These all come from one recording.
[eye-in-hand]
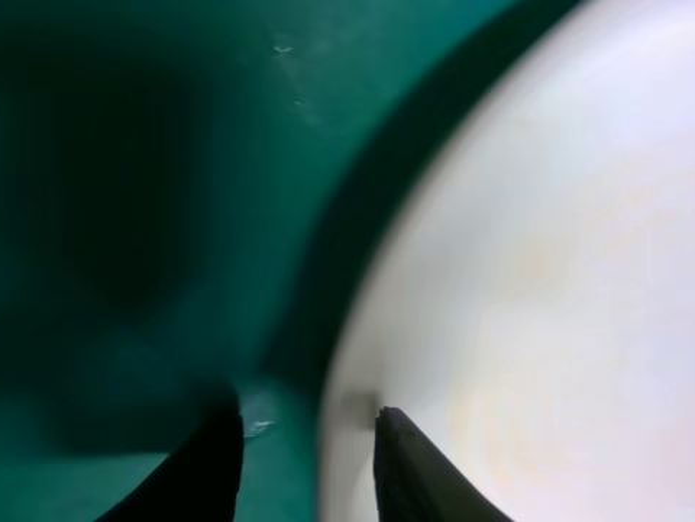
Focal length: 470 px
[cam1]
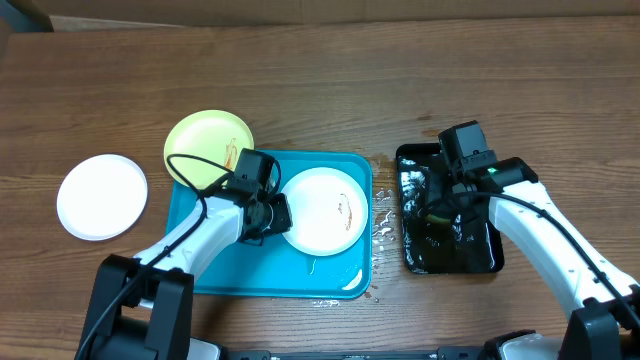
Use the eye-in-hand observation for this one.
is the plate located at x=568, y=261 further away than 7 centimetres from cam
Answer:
yes
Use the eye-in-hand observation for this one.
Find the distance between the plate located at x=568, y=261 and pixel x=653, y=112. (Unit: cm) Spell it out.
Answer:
four centimetres
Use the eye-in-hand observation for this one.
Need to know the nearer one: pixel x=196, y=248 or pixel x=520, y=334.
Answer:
pixel x=196, y=248
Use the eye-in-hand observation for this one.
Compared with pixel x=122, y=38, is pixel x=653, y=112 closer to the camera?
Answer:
no
